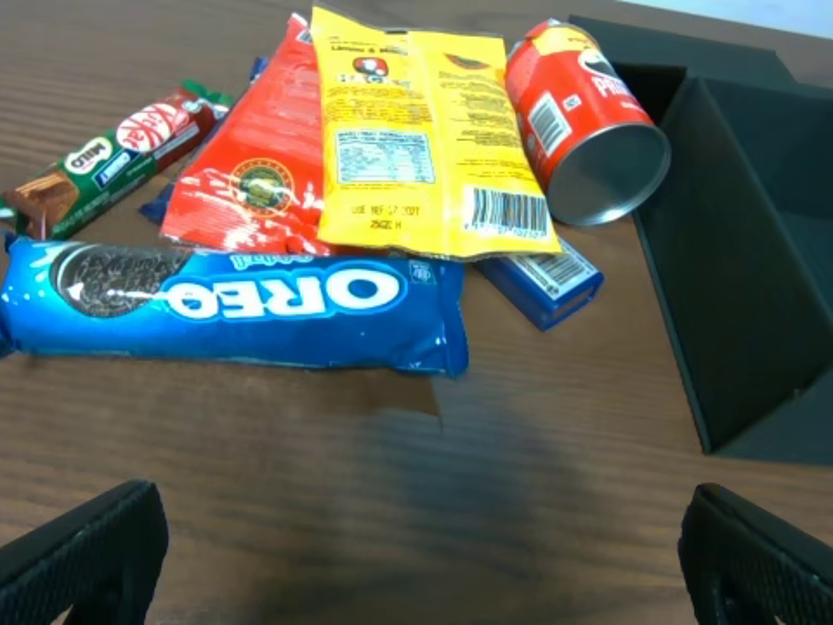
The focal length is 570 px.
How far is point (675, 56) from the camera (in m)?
0.487
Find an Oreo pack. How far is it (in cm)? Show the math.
Location: (108, 301)
Edges: (217, 358), (219, 252)
Apparent span = sqrt((219 - 217)^2 + (358 - 252)^2) = 106 px
True span ≈ 4.1 cm
Depth = focal length * true span / apparent span = 570 * 4.1 / 106 = 22.0 cm
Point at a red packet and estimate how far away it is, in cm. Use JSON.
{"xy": [247, 197], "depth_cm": 25.8}
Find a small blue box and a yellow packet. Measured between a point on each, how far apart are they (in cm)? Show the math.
Small blue box: at (547, 283), depth ≈ 26.3 cm
Yellow packet: at (432, 184), depth ≈ 24.5 cm
Gap across the image ≈ 6.8 cm
Depth gap = 26.3 - 24.5 = 1.8 cm
Straight-line distance = sqrt(gap across the image^2 + depth gap^2) = sqrt(6.8^2 + 1.8^2) = 7.0 cm
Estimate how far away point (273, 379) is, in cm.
23.8
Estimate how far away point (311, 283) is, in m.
0.220
